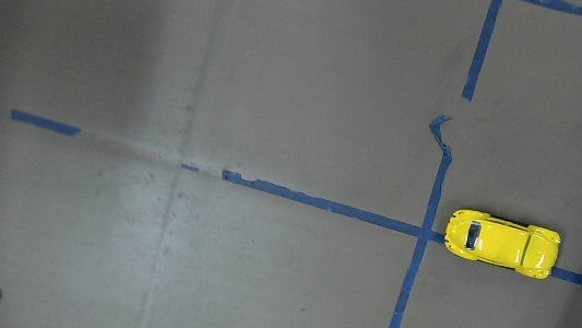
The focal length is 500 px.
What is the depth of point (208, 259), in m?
0.513
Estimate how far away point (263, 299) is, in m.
0.515
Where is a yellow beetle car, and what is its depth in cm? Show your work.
Location: (478, 235)
Edges: (447, 227), (556, 257)
Span in pixels = √((556 - 447)² + (257 - 227)²) = 113 px
Real span ≈ 10.5 cm
Distance = focal length × real span / span in pixels = 500 × 10.5 / 113 = 46.5 cm
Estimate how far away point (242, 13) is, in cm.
48.3
